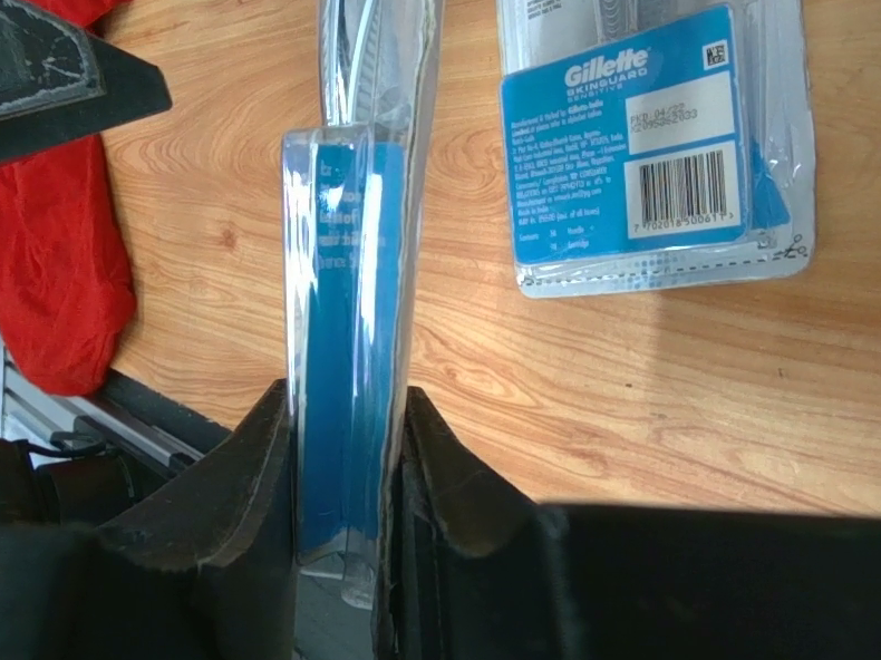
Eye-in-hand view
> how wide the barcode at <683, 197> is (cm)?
Close to 3.1 cm.
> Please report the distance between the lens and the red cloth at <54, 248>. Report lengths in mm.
About 616 mm from the camera.
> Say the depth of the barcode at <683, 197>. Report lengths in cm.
Roughly 21.7 cm.
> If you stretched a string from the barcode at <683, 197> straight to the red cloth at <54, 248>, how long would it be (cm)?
Best guess: 53.3 cm.
